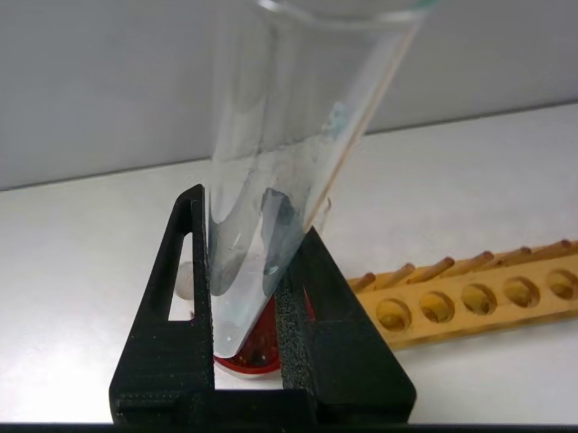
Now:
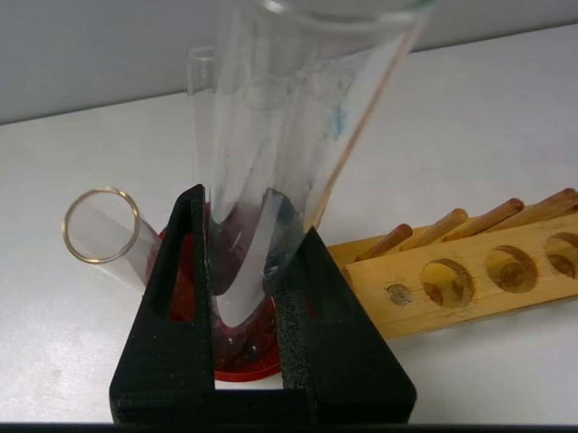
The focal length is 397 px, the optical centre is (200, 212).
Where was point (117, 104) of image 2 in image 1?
[162, 165]
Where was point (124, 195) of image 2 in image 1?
hidden
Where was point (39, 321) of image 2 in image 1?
[104, 331]
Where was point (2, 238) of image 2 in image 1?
[75, 268]
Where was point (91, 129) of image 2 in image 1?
[142, 185]
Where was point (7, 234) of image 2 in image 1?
[79, 265]
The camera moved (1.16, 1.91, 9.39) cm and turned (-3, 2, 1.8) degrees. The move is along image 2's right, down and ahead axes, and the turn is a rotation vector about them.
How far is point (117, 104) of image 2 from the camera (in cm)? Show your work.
In image 1: (162, 165)
Lens distortion: small
Corrected for the turn = (162, 165) rotated by (3, -2, -1.8) degrees = (146, 145)
Disparity in y = 145 − 104 = 41 px
Pixels from centre = 145 − 212 = -67 px
Depth = (focal length × move down − pixels from centre × move ahead) / disparity = (397 × 1.91 − (-67) × 9.39) / 41 = (758.27 − (-629.13)) / 41 = 1387.4 / 41 = 33.8 cm
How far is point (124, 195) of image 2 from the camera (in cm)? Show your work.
In image 1: hidden, so can't triangulate
Depth by eye ≈ 28.9 cm
